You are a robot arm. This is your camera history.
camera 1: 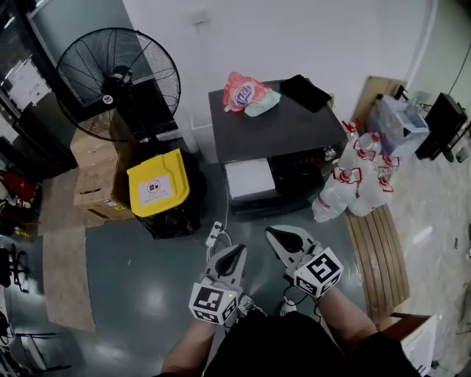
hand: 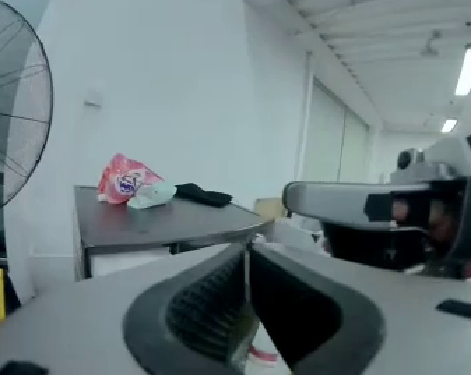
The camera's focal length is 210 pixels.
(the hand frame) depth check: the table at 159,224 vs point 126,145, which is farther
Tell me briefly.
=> Point 126,145, I'd say.
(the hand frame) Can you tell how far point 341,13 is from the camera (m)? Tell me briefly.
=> I'd estimate 1.532 m.
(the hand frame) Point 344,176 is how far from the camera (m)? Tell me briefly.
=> 4.065 m, roughly.
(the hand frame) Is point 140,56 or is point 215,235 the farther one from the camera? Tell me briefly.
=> Point 140,56, by depth.
